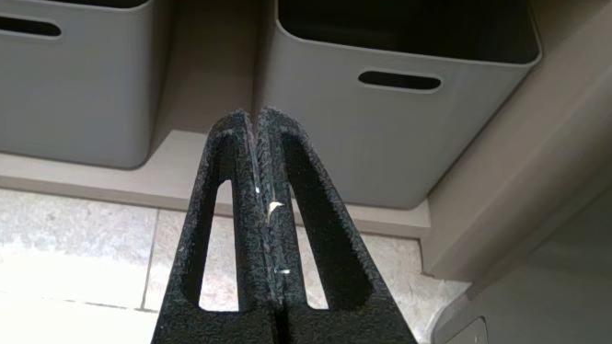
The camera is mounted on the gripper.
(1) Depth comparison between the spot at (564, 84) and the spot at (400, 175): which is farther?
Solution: Farther: the spot at (400, 175)
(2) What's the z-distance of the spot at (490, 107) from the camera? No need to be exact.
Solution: Maybe 64 cm.
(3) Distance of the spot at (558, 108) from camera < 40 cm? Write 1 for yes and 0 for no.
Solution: 0
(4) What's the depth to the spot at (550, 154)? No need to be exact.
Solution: Looks like 60 cm.
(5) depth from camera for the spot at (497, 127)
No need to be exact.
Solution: It's 68 cm away.
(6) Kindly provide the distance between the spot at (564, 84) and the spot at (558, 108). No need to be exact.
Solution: It comes to 2 cm.
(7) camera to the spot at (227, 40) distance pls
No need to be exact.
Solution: The depth is 95 cm.
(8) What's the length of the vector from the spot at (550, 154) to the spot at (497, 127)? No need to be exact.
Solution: Approximately 9 cm.
